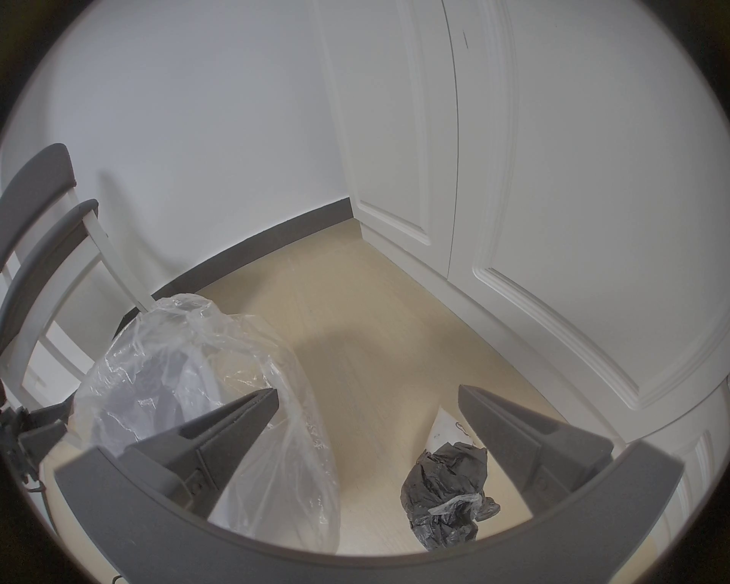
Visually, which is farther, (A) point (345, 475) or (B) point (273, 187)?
(B) point (273, 187)

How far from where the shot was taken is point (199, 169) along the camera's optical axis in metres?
0.446

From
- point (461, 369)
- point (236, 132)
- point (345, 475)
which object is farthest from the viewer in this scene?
point (236, 132)

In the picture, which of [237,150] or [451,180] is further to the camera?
[237,150]

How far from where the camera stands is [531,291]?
0.632ft

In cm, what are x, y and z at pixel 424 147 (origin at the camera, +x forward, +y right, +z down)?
(23.8, 8.7, -20.8)

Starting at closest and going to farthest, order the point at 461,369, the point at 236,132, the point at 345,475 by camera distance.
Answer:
the point at 345,475, the point at 461,369, the point at 236,132

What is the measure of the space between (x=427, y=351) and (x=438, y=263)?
16.2 centimetres

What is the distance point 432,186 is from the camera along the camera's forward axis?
0.265 m

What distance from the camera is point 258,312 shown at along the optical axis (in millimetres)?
500

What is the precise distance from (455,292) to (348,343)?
0.758 ft

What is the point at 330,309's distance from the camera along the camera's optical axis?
0.463 metres

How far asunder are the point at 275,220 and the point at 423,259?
580 millimetres

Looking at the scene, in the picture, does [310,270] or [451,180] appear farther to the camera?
[310,270]

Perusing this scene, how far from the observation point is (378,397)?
0.993ft

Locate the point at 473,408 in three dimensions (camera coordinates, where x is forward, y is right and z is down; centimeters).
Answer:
(7.8, 5.2, 5.5)

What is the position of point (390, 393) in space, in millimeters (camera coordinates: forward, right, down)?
(304, 43, 166)

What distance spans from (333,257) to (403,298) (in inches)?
11.21

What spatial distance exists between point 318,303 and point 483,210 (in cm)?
40.1

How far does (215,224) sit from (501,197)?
0.798m

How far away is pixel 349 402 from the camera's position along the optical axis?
30.5 cm

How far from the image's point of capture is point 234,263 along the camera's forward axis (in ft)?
2.241

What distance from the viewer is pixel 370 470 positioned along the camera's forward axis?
0.223 meters
